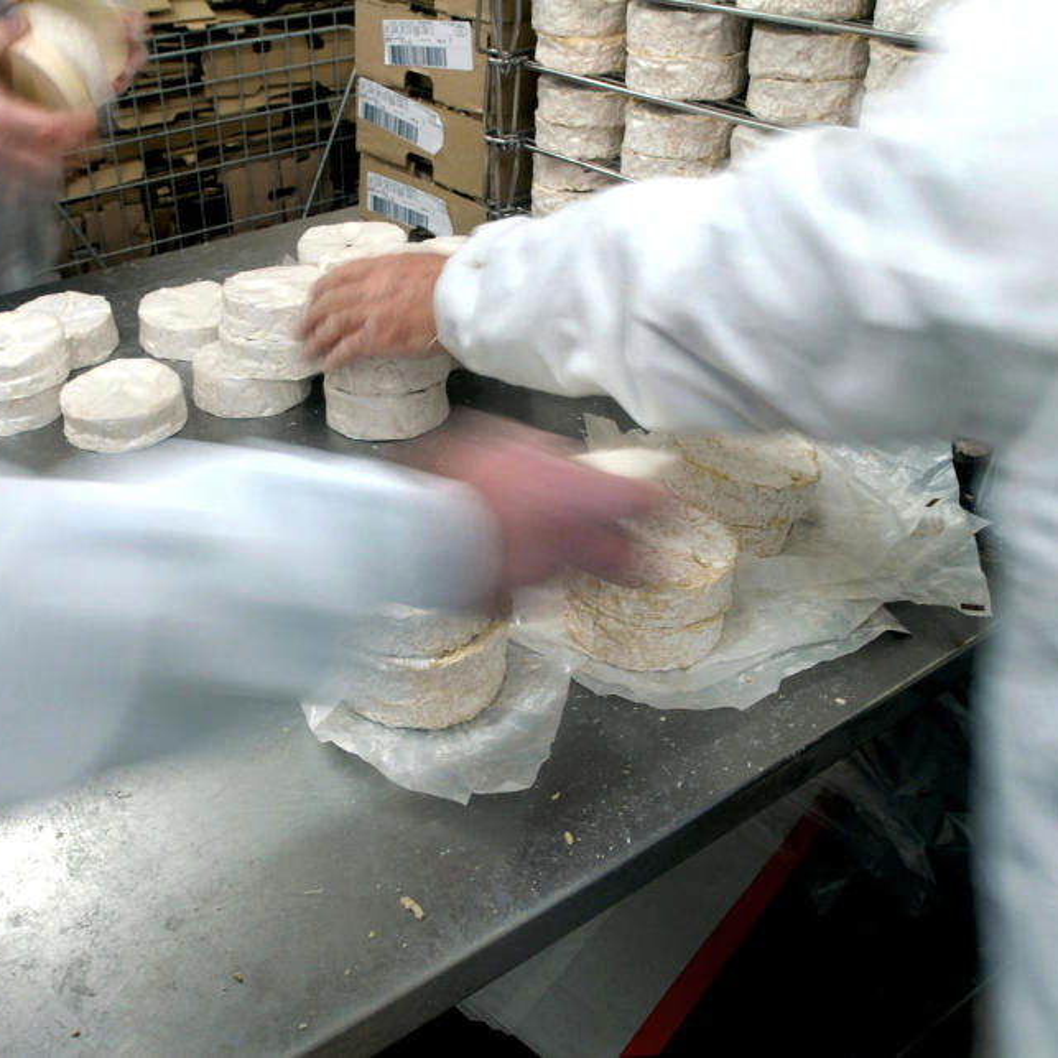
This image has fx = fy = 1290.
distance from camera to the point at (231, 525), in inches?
The point at (231, 525) is at a depth of 21.1in.
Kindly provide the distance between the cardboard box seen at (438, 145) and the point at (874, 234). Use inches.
The segment joining the cardboard box seen at (438, 145) and the point at (874, 234) has a length of 40.0in.
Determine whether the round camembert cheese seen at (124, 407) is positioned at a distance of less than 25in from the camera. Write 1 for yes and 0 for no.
0
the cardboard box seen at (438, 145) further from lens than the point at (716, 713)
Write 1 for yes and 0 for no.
1
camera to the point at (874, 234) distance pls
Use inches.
The point at (874, 234) lies at roughly 22.2in from the camera.
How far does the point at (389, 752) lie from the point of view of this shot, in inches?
By my estimate, the point at (389, 752) is 32.1in from the camera.
